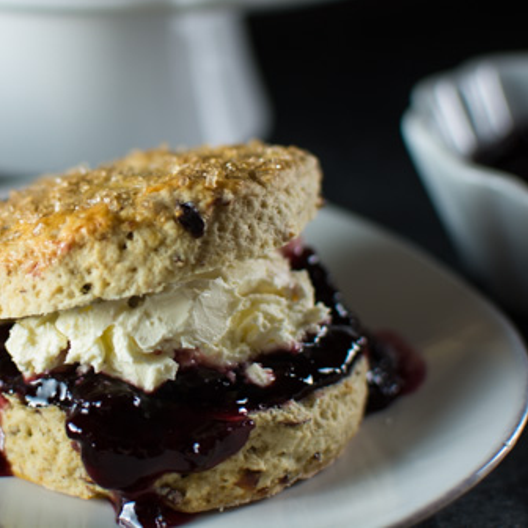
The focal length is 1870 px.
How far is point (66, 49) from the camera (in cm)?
49.6
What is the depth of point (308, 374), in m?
0.348
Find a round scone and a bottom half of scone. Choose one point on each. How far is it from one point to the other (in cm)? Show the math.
Round scone: pixel (124, 230), depth ≈ 33.6 cm
Bottom half of scone: pixel (209, 487), depth ≈ 34.1 cm
Difference across the image ≈ 5.0 cm
Depth difference = 34.1 − 33.6 = 0.5 cm
Distance = √(difference across the image² + depth difference²) = √(5.0² + 0.5²) = 5.0 cm
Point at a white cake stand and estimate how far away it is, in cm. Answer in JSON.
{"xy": [63, 43], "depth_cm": 49.6}
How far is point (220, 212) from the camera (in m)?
0.338
